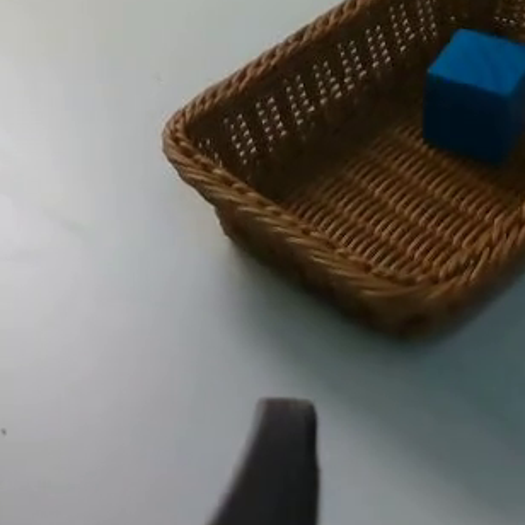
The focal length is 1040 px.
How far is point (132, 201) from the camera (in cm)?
62.0
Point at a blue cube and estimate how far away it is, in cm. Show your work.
Location: (481, 80)
Edges: (462, 154), (493, 37)
Size in the image = √((493 - 462)² + (154 - 37)²) = 121 px
True size ≈ 7.1 cm
Distance from the camera = focal length × true size / size in the image = 1040 × 7.1 / 121 = 61.0 cm
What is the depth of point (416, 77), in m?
0.683
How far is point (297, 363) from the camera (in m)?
0.526
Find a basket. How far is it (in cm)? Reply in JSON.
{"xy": [305, 152], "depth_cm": 63.4}
